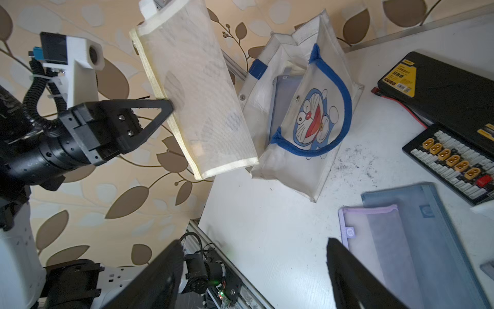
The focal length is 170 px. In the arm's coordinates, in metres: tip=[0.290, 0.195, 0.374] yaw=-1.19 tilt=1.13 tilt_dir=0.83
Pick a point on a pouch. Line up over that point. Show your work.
Pouch: at (194, 101)
Spot straight below the gripper: (380, 252)
Error right in the picture ~ -0.126 m
Error up in the picture ~ 0.186 m
Picture right, in the arm's axes = (cos(yaw), sin(yaw)) = (cos(-1.19), sin(-1.19)) = (0.372, -0.928)
Picture up, in the arm's axes = (-sin(yaw), cos(yaw)) = (0.928, 0.372)
Move = error right * picture right + error up * picture up = -0.126 * (0.372, -0.928) + 0.186 * (0.928, 0.372) = (0.126, 0.186) m
New position = tip + move = (0.290, 0.195) + (0.126, 0.186) = (0.416, 0.381) m
Length of the move = sqrt(0.126**2 + 0.186**2) = 0.225 m
Lined up before moving (within 0.02 m)? 0.225 >= 0.02, so no
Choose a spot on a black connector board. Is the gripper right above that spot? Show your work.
Black connector board: at (451, 158)
Spot straight below the gripper: (380, 252)
Error right in the picture ~ 0.144 m
Error up in the picture ~ 0.132 m
Picture right, in the arm's axes = (cos(yaw), sin(yaw)) = (cos(-1.19), sin(-1.19)) = (0.372, -0.928)
Picture up, in the arm's axes = (-sin(yaw), cos(yaw)) = (0.928, 0.372)
Move = error right * picture right + error up * picture up = 0.144 * (0.372, -0.928) + 0.132 * (0.928, 0.372) = (0.176, -0.085) m
New position = tip + move = (0.290, 0.195) + (0.176, -0.085) = (0.466, 0.110) m
Length of the move = sqrt(0.176**2 + (-0.085)**2) = 0.195 m
Lined up (within 0.02 m)? 0.195 >= 0.02, so no
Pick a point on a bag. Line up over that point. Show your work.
Bag: at (289, 170)
Spot straight below the gripper: (380, 252)
Error right in the picture ~ -0.107 m
Error up in the picture ~ 0.147 m
Picture right, in the arm's axes = (cos(yaw), sin(yaw)) = (cos(-1.19), sin(-1.19)) = (0.372, -0.928)
Picture up, in the arm's axes = (-sin(yaw), cos(yaw)) = (0.928, 0.372)
Move = error right * picture right + error up * picture up = -0.107 * (0.372, -0.928) + 0.147 * (0.928, 0.372) = (0.097, 0.154) m
New position = tip + move = (0.290, 0.195) + (0.097, 0.154) = (0.387, 0.349) m
Length of the move = sqrt(0.097**2 + 0.154**2) = 0.182 m
Lined up before moving (within 0.02 m)? 0.182 >= 0.02, so no
